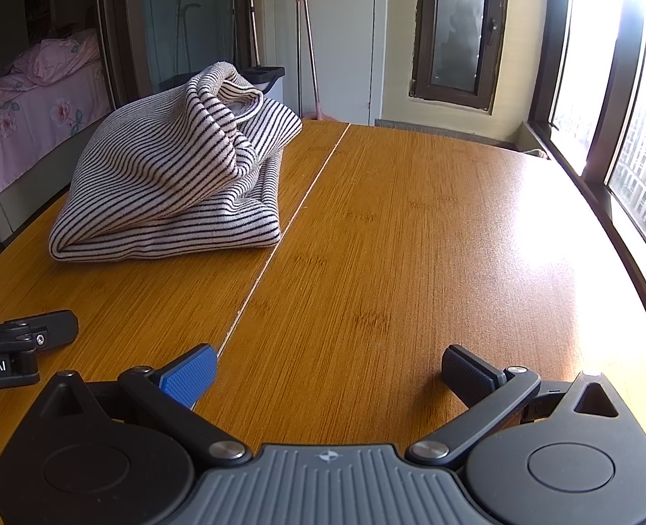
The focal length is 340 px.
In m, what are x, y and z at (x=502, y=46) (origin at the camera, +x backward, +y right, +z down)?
(-1.347, 0.924, -1.131)

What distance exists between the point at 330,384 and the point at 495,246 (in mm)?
160

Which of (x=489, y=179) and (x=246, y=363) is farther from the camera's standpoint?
(x=489, y=179)

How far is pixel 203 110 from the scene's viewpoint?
15.5cm

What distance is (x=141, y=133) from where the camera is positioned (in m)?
0.186

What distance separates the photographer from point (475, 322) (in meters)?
0.180

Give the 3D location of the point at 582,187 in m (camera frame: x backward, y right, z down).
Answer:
(-0.973, 0.945, -0.280)

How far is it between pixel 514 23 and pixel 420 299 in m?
1.870

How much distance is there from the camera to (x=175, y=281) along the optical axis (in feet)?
0.683

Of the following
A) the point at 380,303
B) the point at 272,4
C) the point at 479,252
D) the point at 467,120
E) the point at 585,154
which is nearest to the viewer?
the point at 380,303

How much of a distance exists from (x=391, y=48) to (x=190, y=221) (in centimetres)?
178.4

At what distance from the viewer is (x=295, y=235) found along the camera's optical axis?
239 millimetres

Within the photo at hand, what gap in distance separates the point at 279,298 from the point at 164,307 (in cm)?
7.1

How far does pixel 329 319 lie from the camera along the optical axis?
18.5cm

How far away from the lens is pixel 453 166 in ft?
1.061

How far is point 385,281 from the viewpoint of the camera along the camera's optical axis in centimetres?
20.6

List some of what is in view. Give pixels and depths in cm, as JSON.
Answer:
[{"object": "striped garment", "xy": [176, 176], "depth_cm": 17.0}, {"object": "wooden table", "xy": [416, 240], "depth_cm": 23.4}]

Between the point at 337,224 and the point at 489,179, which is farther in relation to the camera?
the point at 489,179
